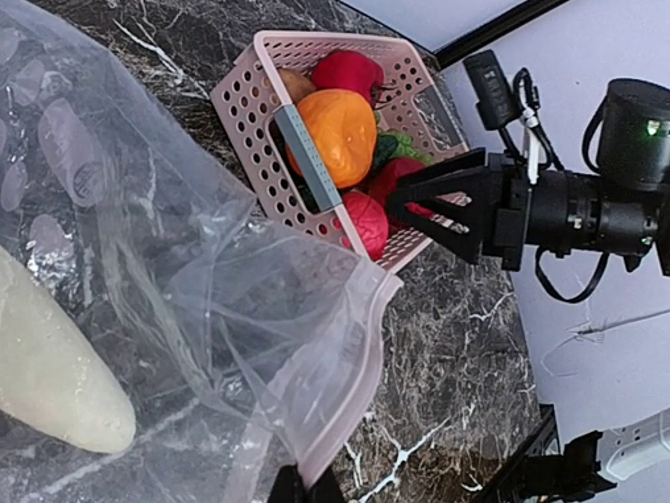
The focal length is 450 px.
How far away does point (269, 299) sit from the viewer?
0.336 metres

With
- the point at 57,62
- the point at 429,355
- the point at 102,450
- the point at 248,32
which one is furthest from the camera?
the point at 429,355

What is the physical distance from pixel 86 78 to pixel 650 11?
881 millimetres

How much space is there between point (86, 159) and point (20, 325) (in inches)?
5.17

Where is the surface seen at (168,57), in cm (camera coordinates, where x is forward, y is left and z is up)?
(34.3, 14.0, 16.6)

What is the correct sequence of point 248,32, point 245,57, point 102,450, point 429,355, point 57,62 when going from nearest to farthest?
point 102,450
point 57,62
point 245,57
point 248,32
point 429,355

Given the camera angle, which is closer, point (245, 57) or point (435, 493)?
point (245, 57)

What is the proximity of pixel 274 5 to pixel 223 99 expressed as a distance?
212 mm

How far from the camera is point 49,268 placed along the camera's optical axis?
0.779 ft

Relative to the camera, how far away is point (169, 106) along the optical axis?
13.05 inches

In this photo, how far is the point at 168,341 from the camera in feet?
0.917

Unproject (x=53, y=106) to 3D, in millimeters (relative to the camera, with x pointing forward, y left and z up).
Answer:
(258, 192, 100)

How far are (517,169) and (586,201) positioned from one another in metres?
0.056

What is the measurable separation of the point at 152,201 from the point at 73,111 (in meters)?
0.088

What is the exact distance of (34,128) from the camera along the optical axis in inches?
9.69

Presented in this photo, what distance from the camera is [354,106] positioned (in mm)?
335

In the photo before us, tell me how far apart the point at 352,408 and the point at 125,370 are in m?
0.207

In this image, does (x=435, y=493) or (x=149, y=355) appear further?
(x=435, y=493)

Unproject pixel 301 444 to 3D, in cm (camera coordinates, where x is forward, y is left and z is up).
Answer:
(9.2, 0.7, -4.2)

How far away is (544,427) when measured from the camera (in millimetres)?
698

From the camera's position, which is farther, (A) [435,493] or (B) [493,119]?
(A) [435,493]

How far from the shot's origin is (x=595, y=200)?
0.282 meters

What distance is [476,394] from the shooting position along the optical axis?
1.824ft
